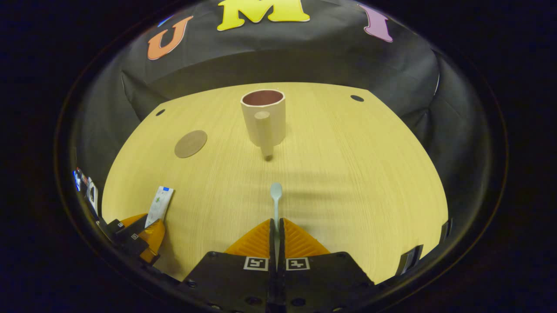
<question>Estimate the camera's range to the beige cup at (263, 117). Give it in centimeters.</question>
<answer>Around 17.5 cm</answer>
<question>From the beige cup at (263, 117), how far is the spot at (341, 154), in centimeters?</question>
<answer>Around 16.7 cm</answer>
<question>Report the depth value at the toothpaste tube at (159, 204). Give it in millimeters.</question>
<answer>Around 192 mm</answer>
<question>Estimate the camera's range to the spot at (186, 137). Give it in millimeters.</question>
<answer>Around 314 mm</answer>
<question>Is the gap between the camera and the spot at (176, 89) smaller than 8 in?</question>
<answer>No</answer>
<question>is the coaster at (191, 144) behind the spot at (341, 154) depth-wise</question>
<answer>Yes</answer>
